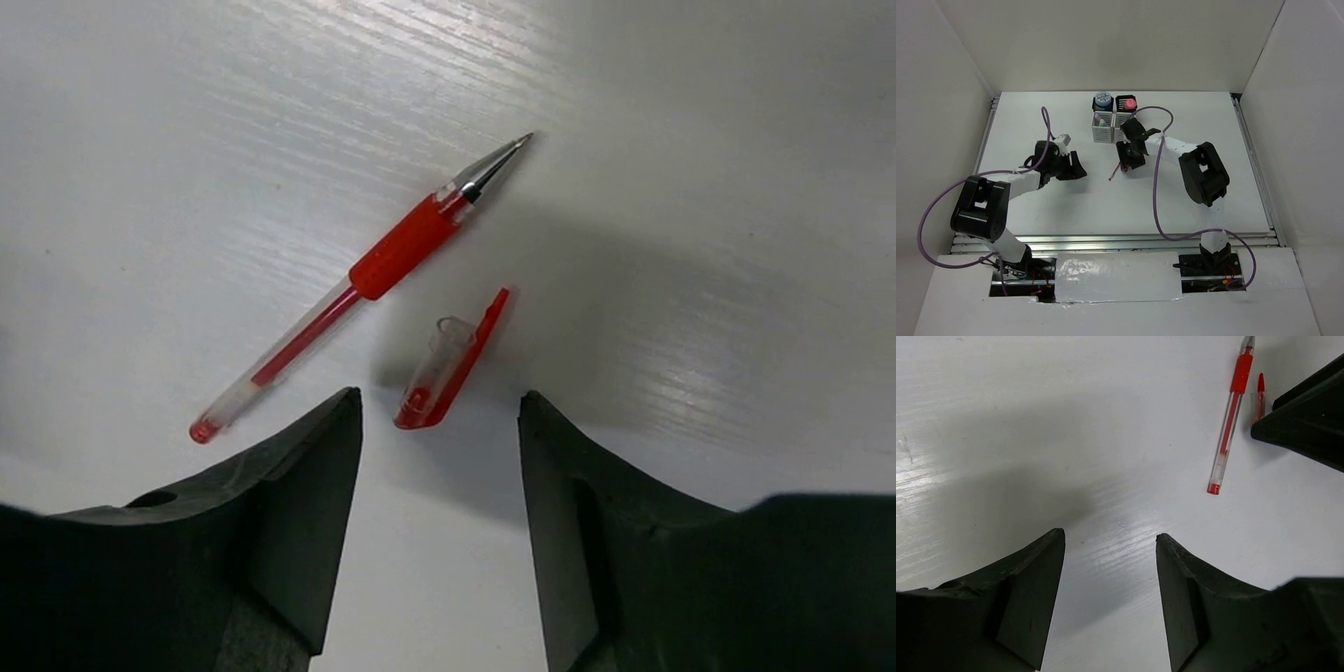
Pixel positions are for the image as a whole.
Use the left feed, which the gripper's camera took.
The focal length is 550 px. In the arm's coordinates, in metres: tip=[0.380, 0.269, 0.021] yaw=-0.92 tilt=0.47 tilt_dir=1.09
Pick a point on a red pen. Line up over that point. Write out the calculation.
Red pen: at (368, 277)
Spot straight below the gripper: (440, 399)
Gap right in the image ~ -0.016 m
Gap up in the image ~ 0.035 m
Image right, in the arm's axes = (cos(yaw), sin(yaw)) = (cos(-0.92), sin(-0.92)) = (0.606, -0.796)
Image up, in the arm's axes = (-sin(yaw), cos(yaw)) = (0.796, 0.606)
Move = gap right * image right + gap up * image up = -0.016 * (0.606, -0.796) + 0.035 * (0.796, 0.606) = (0.018, 0.034) m
Target = tip + move = (0.380, 0.269) + (0.018, 0.034) = (0.398, 0.303) m
Distance to move = sqrt(0.018**2 + 0.034**2) = 0.038 m
Lined up before moving (within 0.02 m)? 0.038 >= 0.02, so no
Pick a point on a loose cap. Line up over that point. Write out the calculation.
Loose cap: at (448, 358)
Spot straight below the gripper: (440, 399)
Gap right in the image ~ 0.002 m
Gap up in the image ~ 0.012 m
Image right, in the arm's axes = (cos(yaw), sin(yaw)) = (cos(-0.92), sin(-0.92)) = (0.606, -0.796)
Image up, in the arm's axes = (-sin(yaw), cos(yaw)) = (0.796, 0.606)
Move = gap right * image right + gap up * image up = 0.002 * (0.606, -0.796) + 0.012 * (0.796, 0.606) = (0.011, 0.006) m
Target = tip + move = (0.380, 0.269) + (0.011, 0.006) = (0.391, 0.275) m
Distance to move = sqrt(0.011**2 + 0.006**2) = 0.013 m
Lined up before moving (within 0.02 m)? 0.013 < 0.02, so yes
